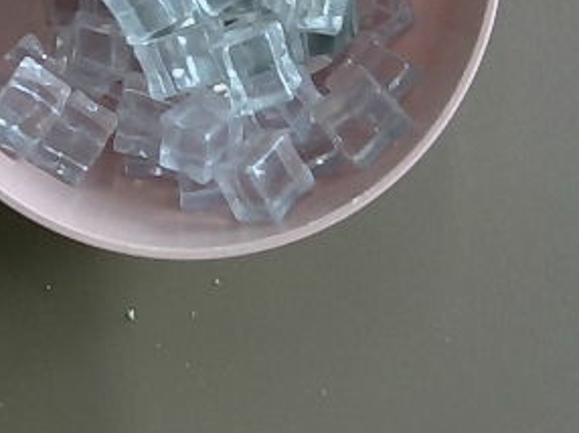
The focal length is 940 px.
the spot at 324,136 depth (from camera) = 0.315 m.
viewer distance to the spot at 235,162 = 0.306 m.
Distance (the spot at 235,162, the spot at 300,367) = 0.119 m.
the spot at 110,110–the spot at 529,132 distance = 0.175 m.
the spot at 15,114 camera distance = 0.310 m.
